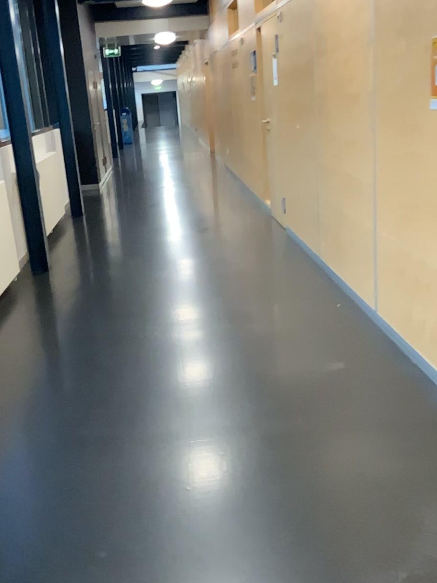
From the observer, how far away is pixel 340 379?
147 inches

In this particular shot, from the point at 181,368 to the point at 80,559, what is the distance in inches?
66.2

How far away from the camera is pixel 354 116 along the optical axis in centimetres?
464

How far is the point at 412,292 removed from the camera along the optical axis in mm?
3815

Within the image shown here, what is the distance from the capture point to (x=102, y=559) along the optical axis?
2.39 meters

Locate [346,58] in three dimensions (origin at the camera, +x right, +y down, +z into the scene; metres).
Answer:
(0.78, -1.41, 4.70)

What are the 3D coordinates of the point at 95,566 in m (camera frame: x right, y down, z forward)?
(-0.39, 0.86, 2.36)

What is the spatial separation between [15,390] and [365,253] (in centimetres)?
222

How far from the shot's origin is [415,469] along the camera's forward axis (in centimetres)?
281

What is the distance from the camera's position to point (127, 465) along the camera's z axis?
300 centimetres

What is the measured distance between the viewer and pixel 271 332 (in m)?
4.47

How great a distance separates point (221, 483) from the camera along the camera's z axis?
282 centimetres

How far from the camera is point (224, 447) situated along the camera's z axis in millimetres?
3109

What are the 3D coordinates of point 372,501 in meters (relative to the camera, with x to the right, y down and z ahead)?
(0.53, 0.73, 2.62)
